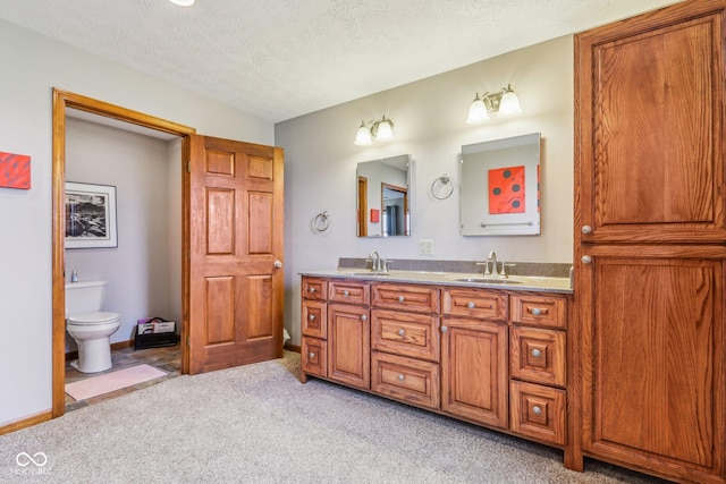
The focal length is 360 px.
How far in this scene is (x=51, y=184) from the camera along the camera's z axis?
224cm

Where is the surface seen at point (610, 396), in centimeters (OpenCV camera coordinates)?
(112, 69, 162)

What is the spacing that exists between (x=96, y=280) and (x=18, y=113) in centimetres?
202

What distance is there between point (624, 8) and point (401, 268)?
209 cm

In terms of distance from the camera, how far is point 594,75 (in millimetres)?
1653

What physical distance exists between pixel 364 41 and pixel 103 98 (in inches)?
73.0

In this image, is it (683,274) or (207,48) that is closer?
(683,274)

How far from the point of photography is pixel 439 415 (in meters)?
2.26

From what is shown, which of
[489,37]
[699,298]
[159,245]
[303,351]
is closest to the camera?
[699,298]

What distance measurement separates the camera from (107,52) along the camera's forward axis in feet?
8.01

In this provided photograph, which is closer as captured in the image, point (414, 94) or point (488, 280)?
point (488, 280)

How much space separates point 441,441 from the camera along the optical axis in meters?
1.96

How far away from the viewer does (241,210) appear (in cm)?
320

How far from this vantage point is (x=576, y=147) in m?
1.70

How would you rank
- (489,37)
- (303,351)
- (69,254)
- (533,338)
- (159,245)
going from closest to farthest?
(533,338) → (489,37) → (303,351) → (69,254) → (159,245)

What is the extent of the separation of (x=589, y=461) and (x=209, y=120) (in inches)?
143

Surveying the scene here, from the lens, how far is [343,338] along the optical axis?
256 cm

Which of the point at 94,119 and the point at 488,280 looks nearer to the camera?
the point at 488,280

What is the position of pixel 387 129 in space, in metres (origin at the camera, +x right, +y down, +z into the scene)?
(0.20, -0.91, 2.91)

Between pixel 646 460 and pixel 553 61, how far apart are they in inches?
86.6

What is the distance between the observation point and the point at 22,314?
2117 mm

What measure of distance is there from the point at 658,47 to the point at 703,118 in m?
0.36

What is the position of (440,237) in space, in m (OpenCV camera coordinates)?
(0.59, -0.03, 2.72)
